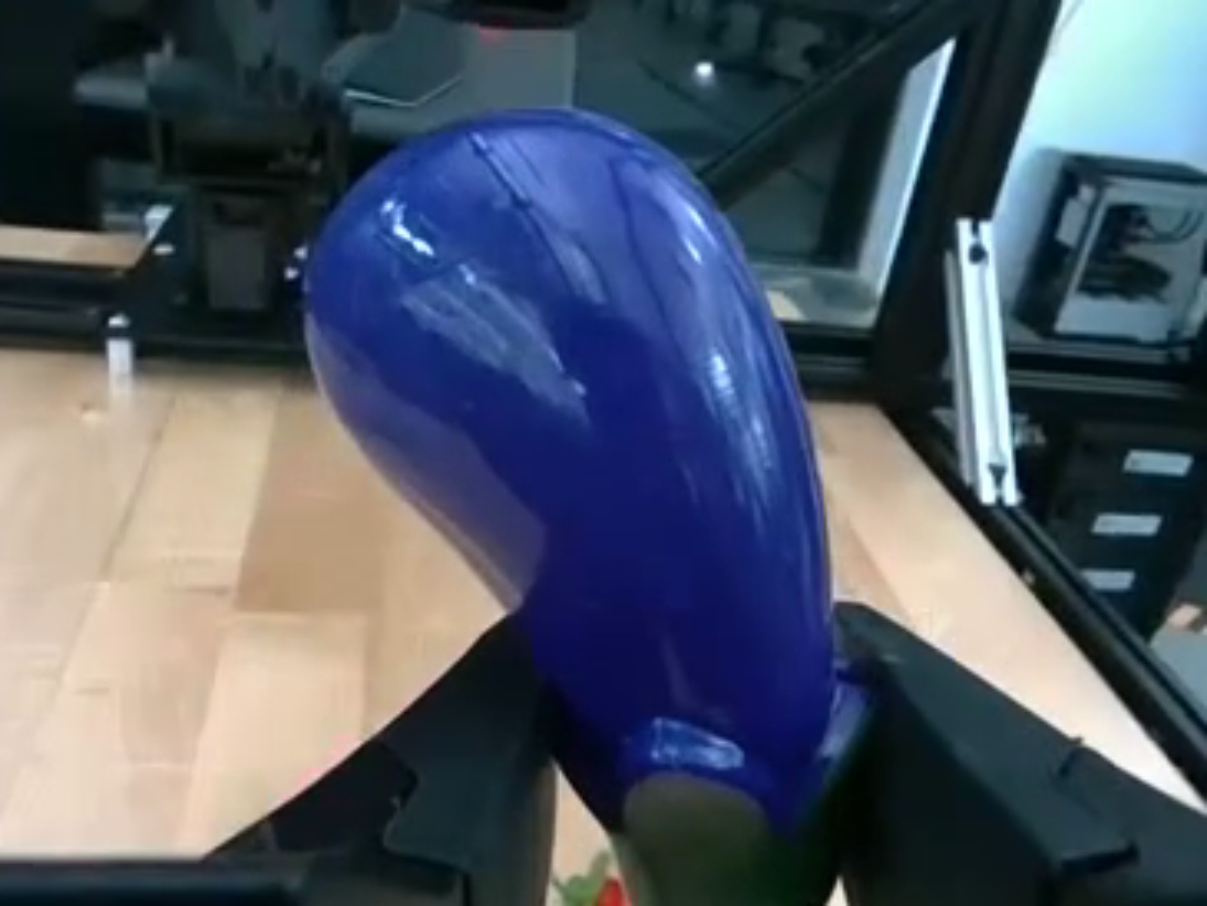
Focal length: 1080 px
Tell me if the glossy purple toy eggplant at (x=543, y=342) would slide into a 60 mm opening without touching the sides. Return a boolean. true
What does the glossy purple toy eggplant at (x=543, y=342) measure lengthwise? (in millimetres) 63
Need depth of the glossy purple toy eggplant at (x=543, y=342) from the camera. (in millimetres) 81
